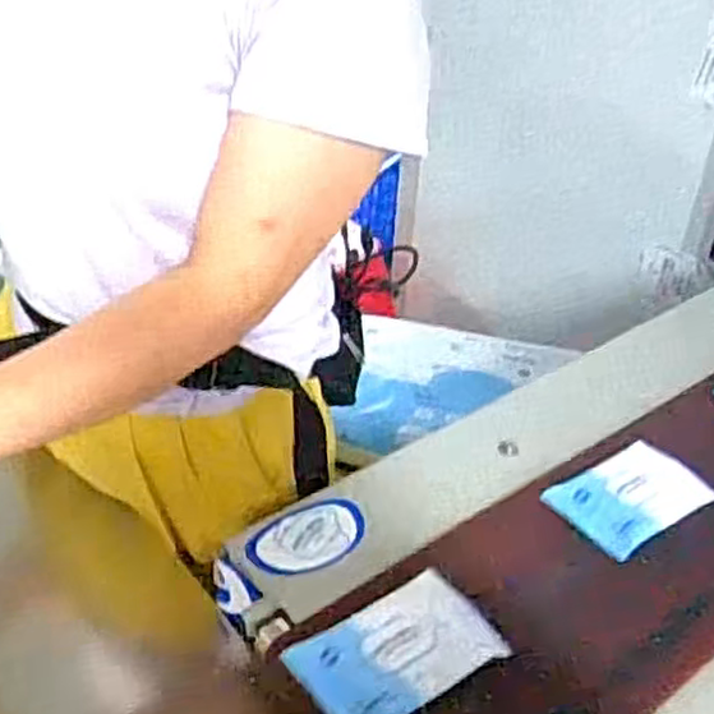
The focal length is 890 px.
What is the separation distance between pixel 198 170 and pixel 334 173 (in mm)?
107

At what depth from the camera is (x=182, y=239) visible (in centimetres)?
67.5

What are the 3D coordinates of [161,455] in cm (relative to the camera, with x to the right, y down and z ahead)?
(-16.9, 8.5, 76.7)

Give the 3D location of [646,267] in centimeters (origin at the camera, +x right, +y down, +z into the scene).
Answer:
(60.2, -18.5, 185.4)

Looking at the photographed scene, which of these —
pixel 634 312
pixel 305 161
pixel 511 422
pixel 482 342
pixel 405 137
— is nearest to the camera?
pixel 305 161

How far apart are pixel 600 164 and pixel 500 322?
461 millimetres

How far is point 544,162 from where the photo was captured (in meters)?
2.02

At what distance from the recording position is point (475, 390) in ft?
4.73

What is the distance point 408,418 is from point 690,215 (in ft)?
2.58

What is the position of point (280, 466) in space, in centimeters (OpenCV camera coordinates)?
(-7.0, 10.0, 80.5)

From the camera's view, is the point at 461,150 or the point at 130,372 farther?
the point at 461,150

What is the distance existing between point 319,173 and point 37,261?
26.6 centimetres

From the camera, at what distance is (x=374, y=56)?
0.66 metres

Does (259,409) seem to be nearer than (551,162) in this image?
Yes

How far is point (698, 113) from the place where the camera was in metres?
1.68

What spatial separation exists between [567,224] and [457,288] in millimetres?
345

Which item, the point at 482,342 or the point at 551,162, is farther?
the point at 551,162

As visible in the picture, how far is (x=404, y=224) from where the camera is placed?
2.30 m

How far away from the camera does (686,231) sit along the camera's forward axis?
1.75m

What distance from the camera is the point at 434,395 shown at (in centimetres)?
142.4

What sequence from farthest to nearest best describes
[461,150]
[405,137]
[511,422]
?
1. [461,150]
2. [511,422]
3. [405,137]

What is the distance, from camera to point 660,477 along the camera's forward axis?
0.81 meters

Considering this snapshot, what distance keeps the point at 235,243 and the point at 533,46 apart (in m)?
1.54
